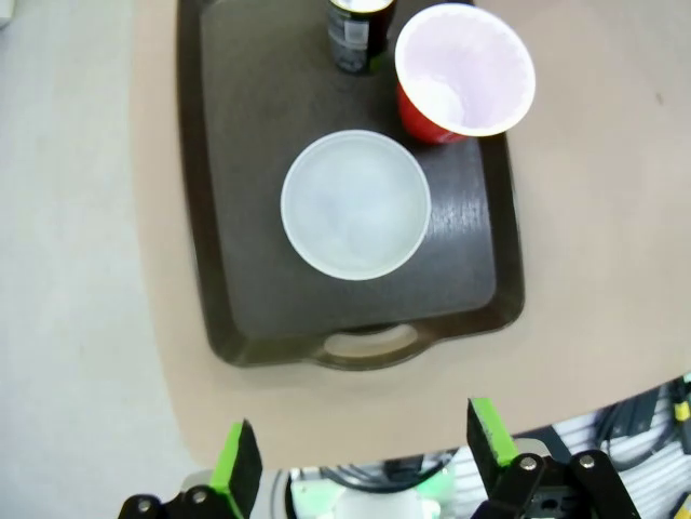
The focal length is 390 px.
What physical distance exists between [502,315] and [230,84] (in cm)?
32.8

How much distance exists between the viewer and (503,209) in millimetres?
325

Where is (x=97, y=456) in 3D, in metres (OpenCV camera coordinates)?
(-0.431, 0.333, 0.528)

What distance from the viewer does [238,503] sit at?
0.321ft

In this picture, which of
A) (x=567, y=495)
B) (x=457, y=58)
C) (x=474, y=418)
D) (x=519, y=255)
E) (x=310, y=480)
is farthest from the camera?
(x=310, y=480)

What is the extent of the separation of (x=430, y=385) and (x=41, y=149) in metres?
0.490

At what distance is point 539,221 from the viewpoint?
1.128 feet

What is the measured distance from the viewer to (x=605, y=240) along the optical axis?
1.136 feet

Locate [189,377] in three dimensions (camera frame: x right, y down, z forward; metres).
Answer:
(-0.153, 0.110, 0.354)

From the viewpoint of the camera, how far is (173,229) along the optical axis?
0.341 metres

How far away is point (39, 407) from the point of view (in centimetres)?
52.1

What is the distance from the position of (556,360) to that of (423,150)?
0.251 m

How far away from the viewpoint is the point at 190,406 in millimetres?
358

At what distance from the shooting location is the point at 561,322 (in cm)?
35.4

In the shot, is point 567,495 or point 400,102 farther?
point 400,102

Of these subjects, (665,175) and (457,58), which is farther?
(665,175)

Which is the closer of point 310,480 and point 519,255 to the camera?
point 519,255

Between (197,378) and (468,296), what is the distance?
271 mm

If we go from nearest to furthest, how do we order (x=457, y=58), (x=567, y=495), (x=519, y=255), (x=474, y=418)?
(x=567, y=495)
(x=474, y=418)
(x=457, y=58)
(x=519, y=255)

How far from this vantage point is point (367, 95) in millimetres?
329

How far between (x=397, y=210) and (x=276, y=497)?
0.443 metres

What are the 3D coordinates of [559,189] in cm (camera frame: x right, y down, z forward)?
(21.1, -7.5, 34.1)

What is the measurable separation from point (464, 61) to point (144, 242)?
32.9 centimetres
